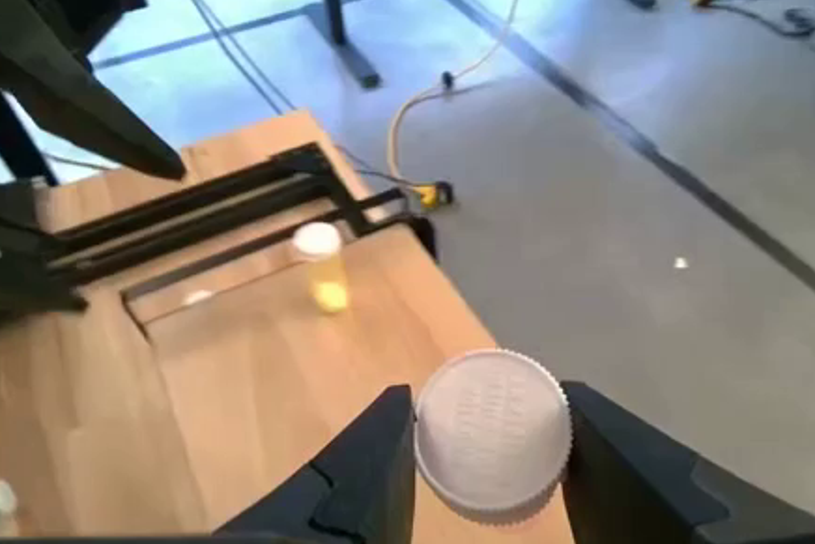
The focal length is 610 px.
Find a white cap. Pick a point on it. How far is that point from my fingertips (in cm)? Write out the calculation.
Where the fingertips would meet: pixel (492, 407), depth ≈ 10.9 cm
White cap: pixel (490, 434), depth ≈ 9.4 cm
Forward = object depth - fingertip depth = 9.4 - 10.9 = -1.5 cm
Right of the fingertips ≈ -0.2 cm
Down from the fingertips ≈ 0.2 cm
Total distance = √(forward² + right² + down²) = √((-1.5)² + (-0.2)² + 0.2²) = 1.5 cm
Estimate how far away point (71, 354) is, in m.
0.573
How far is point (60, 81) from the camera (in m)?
0.179
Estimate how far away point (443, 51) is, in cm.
250.8
